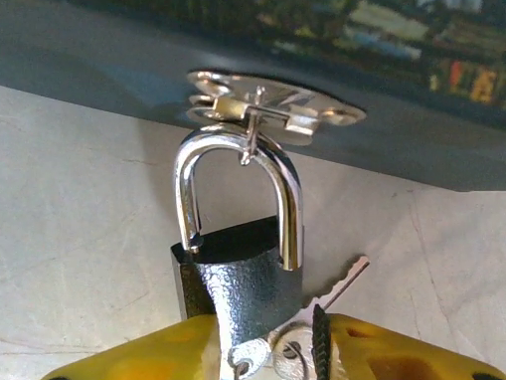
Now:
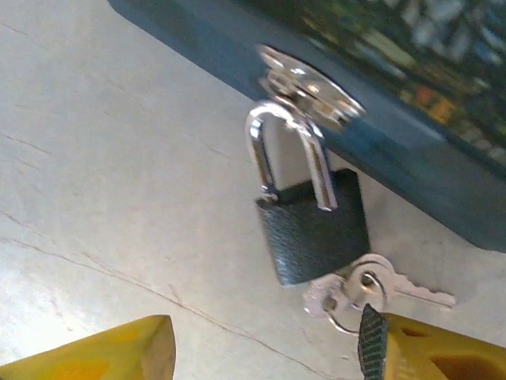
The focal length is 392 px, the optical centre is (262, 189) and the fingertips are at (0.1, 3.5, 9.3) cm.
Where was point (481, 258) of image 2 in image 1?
[456, 197]
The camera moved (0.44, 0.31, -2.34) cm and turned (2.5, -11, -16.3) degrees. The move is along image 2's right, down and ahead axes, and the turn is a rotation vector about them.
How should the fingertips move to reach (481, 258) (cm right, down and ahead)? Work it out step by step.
Match in image 1: (456, 197)
Lens distortion: small
Without the rotation = (456, 197) rotated by (-2.5, 11, 16.3) degrees = (547, 289)
Shift in x = 547 - 481 = 66 px
Pixels from centre = 547 - 262 = 285 px
Depth = (focal length · move right - pixels from centre · move ahead) / shift = (392 · 0.44 - 285 · (-2.34)) / 66 = (172.48 - (-666.9)) / 66 = 839.38 / 66 = 12.7 cm
Right of the camera = (x - centre x) · depth / focal length = (481 - 262) · 12.7 / 392 = 7.1 cm
Down from the camera = (y - centre y) · depth / focal length = (258 - 189) · 12.7 / 392 = 2.2 cm
From the fingertips = (right, down, depth) - fingertips = (7.1, 2.2, 12.7) - (0.1, 3.5, 9.3) = (7.0, -1.3, 3.4) cm
Between the fingers? no
